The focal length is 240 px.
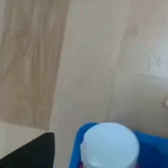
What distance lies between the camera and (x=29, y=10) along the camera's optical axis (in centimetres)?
18.4

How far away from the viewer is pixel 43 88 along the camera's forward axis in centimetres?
18.7

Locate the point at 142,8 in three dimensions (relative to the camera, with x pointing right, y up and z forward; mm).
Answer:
(43, 54, 178)

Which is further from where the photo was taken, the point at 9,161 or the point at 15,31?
the point at 15,31

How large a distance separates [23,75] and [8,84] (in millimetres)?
14

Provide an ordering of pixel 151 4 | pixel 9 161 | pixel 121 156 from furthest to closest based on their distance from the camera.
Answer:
pixel 151 4 → pixel 121 156 → pixel 9 161

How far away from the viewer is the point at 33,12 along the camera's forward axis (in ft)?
0.603

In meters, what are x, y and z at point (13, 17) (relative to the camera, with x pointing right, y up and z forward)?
(-0.053, 0.049, 0.185)

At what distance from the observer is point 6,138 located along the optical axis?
19.1cm

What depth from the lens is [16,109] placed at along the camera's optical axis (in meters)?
0.189

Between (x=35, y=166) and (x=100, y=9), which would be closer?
(x=35, y=166)

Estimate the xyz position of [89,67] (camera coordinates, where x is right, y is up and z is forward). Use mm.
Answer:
(5, 12, 183)

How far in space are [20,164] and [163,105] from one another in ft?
0.443

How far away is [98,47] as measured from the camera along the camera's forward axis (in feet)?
0.596

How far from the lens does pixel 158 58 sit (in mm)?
179

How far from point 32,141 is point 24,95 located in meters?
0.100

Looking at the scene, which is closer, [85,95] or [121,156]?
[121,156]

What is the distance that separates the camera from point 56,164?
190 millimetres

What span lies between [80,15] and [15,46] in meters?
0.055

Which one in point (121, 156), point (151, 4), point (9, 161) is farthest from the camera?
point (151, 4)

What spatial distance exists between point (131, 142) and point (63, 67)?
0.302 ft

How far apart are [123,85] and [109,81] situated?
0.012 metres

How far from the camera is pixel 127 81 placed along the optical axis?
0.596 ft
